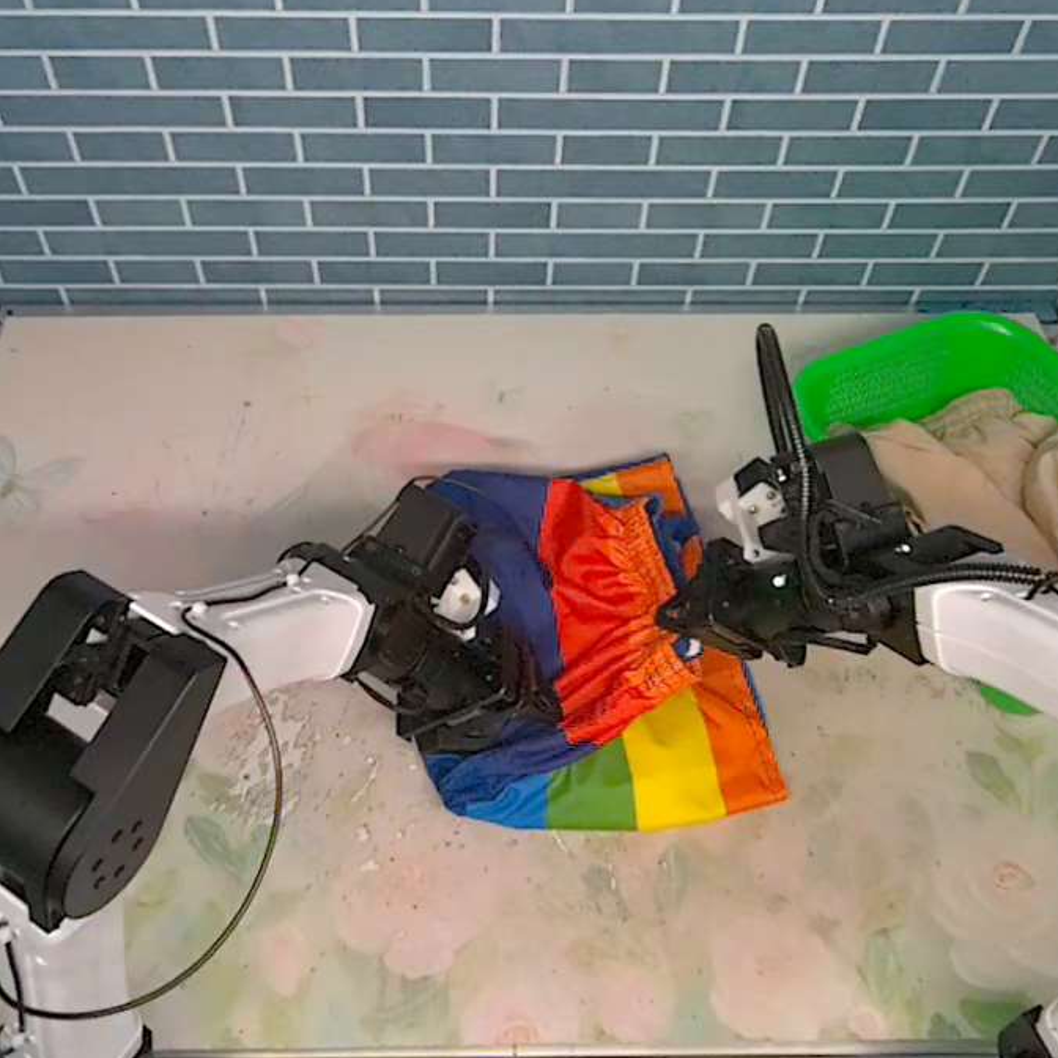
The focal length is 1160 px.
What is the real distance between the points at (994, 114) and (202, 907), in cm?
97.8
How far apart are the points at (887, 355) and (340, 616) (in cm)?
66.5
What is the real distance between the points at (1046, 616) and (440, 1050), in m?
0.504
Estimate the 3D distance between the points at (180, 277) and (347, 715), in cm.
54.0
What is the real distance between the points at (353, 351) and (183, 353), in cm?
17.9
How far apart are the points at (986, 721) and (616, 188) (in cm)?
59.3
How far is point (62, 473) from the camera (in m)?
1.111
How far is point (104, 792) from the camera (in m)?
0.489
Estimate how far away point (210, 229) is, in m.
1.200
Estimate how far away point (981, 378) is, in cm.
111.6
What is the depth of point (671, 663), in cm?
86.2
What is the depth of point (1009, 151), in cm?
112.9
